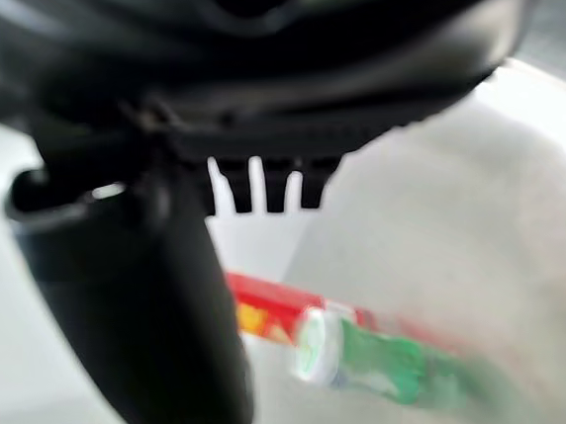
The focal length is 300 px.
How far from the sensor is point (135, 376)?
6.7 centimetres

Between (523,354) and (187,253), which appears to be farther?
(523,354)

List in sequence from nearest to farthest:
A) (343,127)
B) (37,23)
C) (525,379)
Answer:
1. (37,23)
2. (343,127)
3. (525,379)

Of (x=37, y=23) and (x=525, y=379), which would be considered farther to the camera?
(x=525, y=379)

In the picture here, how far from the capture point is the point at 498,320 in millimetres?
204

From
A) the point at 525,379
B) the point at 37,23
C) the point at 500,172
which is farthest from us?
the point at 500,172

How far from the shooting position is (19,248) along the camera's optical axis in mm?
51

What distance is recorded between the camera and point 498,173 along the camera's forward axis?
244 mm

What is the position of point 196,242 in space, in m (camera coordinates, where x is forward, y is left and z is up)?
(0.065, 0.019, -0.007)

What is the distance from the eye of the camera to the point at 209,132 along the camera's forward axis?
0.061m

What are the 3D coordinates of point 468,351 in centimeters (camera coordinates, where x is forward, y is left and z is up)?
(22.4, -13.7, -10.3)

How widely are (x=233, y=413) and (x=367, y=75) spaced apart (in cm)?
9.2

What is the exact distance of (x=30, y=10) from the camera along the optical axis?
3.9cm

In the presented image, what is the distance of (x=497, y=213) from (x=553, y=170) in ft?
0.168

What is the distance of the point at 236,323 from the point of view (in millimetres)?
89

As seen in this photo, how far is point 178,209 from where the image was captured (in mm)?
60

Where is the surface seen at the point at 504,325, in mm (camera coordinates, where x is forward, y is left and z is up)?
(197, -143, -74)

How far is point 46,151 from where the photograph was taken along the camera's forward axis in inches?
2.07

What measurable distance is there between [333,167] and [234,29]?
6.6 cm

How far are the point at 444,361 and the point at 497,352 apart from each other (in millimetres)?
47

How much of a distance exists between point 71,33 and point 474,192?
30.4cm

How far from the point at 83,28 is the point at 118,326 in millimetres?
52

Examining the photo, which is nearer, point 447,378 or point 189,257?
point 189,257
